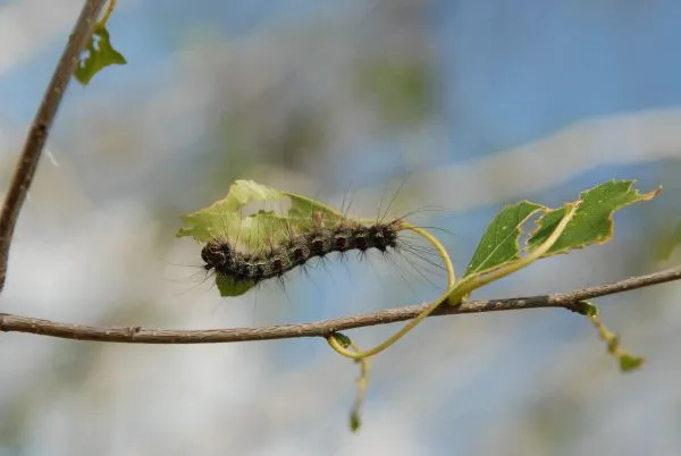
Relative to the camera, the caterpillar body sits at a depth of 20.8 centimeters.
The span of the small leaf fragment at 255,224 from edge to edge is 1.6 centimeters.
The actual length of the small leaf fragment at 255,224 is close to 2.6 centimeters.
